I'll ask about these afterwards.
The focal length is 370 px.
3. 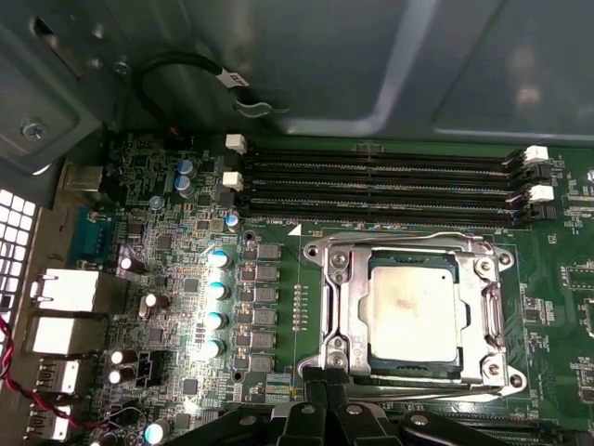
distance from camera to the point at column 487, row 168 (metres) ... 0.188
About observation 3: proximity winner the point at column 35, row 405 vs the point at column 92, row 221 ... point at column 35, row 405
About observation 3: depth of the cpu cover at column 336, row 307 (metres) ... 0.170
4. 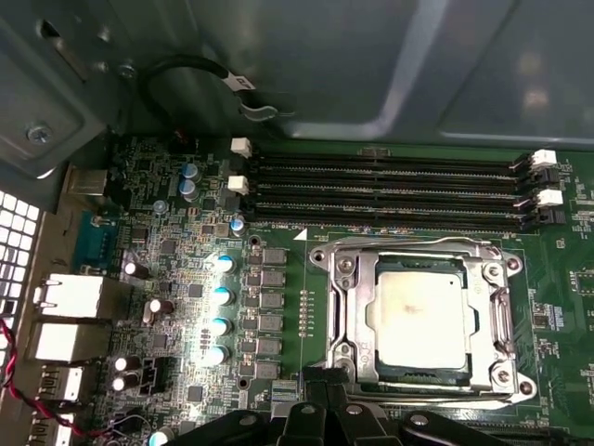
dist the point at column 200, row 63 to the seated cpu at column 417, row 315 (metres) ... 0.140
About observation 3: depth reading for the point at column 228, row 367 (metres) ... 0.169
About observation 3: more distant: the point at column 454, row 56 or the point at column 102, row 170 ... point at column 102, row 170
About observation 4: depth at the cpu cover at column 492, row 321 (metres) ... 0.165
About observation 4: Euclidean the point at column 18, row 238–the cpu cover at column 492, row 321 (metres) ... 0.200
